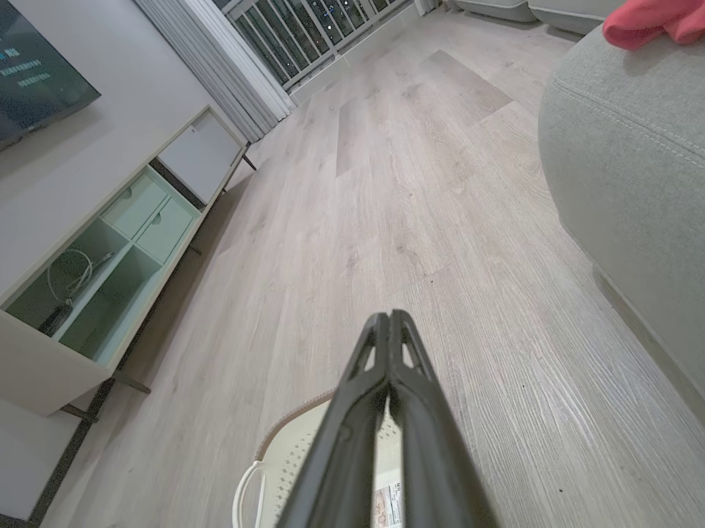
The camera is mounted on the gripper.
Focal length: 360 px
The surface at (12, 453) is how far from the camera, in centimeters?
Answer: That's 125.8 cm.
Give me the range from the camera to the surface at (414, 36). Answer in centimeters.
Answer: Roughly 300.5 cm.
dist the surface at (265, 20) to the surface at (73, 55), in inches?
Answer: approx 79.6 in
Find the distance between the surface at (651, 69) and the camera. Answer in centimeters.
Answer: About 27.6 cm from the camera.
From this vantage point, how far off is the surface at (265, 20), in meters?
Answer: Roughly 3.780 m.
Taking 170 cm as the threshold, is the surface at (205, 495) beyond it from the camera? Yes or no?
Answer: No.
